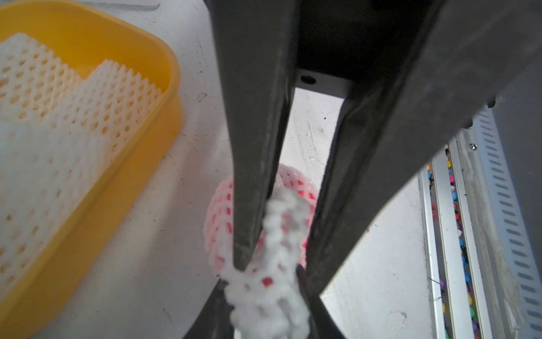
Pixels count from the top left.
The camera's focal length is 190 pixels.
**Question:** distance from the surface at (215,308) to the surface at (65,256)? In cm, please. Answer in JSON.
**Answer:** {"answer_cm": 11.1}

**Question:** Between the yellow tray seen at (164,58) and the surface at (41,140), what's the distance? In cm, please. Answer in JSON.
**Answer:** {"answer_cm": 11.0}

**Question:** Which is the far one, the surface at (128,204) or the surface at (65,256)? Answer in JSON.
**Answer:** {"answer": "surface at (128,204)"}

**Question:** With the surface at (41,140) as zero, what's the depth of the yellow tray seen at (164,58)? In cm, please. Answer in JSON.
**Answer:** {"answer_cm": 7.7}

**Question:** Please report the distance between the lens and the surface at (409,250). In cm, please. Answer in JSON.
**Answer:** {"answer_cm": 19.9}

**Question:** I want to know how far the surface at (167,122) is from the camera. In cm, please. Answer in JSON.
**Answer:** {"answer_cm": 16.3}

